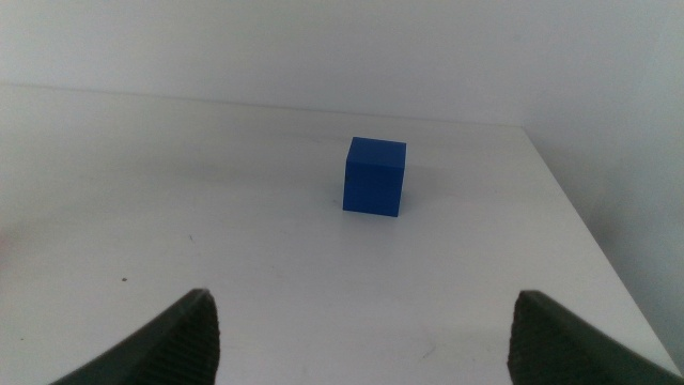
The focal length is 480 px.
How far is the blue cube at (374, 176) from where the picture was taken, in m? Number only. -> 0.422
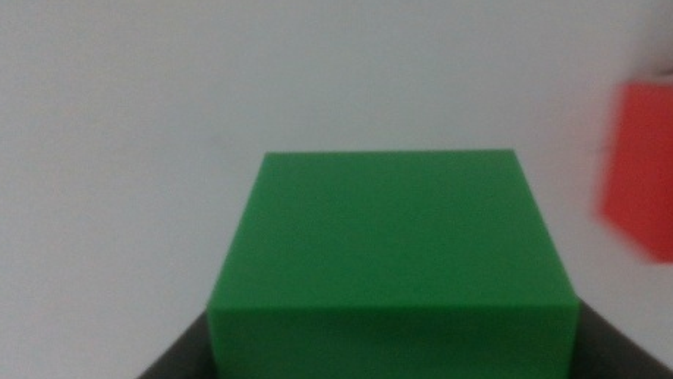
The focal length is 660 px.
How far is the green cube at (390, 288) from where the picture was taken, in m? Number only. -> 0.105
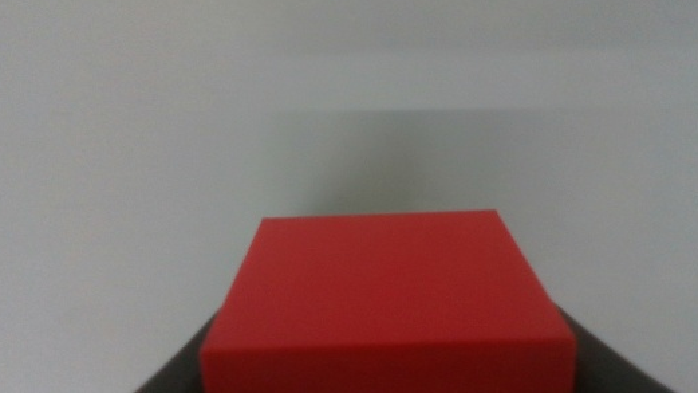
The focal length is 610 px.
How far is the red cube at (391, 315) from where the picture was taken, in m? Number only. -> 0.092
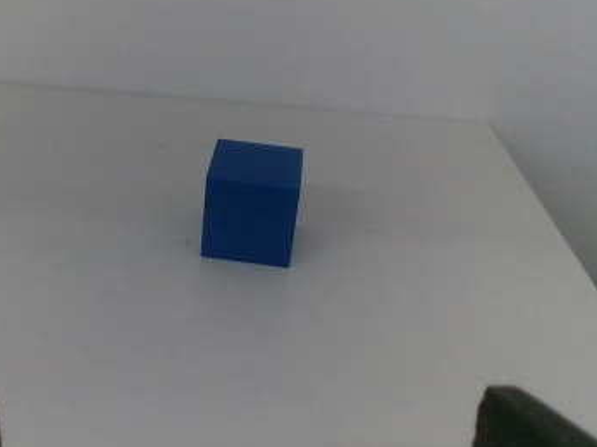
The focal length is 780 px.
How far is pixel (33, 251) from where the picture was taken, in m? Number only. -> 0.420
